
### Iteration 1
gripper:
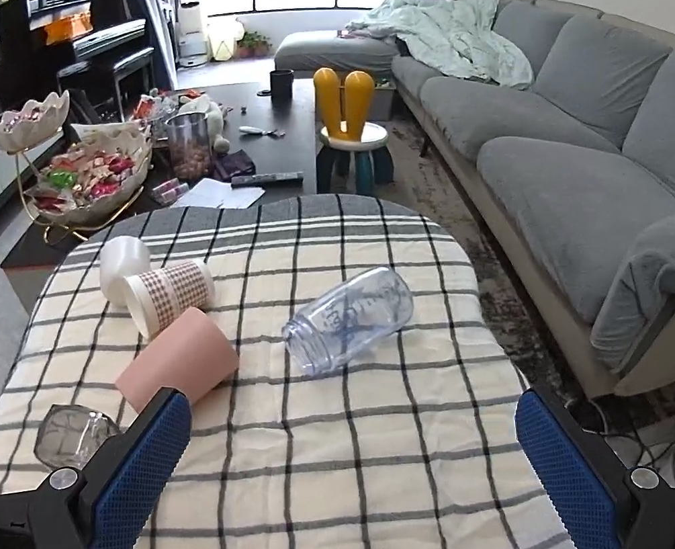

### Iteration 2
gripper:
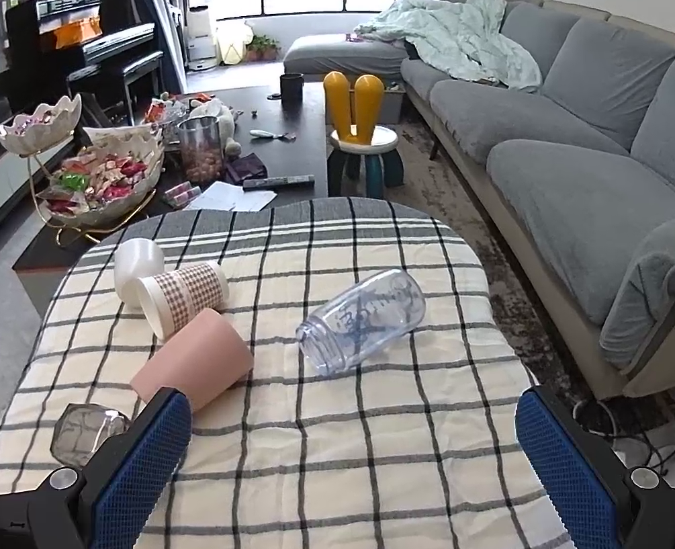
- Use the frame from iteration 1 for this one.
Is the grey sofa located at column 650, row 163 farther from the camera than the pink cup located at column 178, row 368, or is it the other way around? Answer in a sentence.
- Between the grey sofa located at column 650, row 163 and the pink cup located at column 178, row 368, the object deeper in the scene is the grey sofa.
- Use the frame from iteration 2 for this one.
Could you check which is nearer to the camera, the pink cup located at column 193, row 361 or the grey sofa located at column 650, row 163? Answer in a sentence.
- Depth-wise, of the pink cup located at column 193, row 361 and the grey sofa located at column 650, row 163, the nearer is the pink cup.
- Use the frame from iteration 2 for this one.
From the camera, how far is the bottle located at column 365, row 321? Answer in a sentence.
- The distance between the camera and the bottle located at column 365, row 321 comes out to 38.5 centimetres.
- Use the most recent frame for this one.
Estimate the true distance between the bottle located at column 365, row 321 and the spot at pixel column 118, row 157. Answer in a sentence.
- The straight-line distance between the bottle located at column 365, row 321 and the spot at pixel column 118, row 157 is 75.9 centimetres.
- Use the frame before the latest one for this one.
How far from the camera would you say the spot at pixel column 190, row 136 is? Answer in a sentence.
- Looking through the camera, the spot at pixel column 190, row 136 is about 83.9 centimetres away.
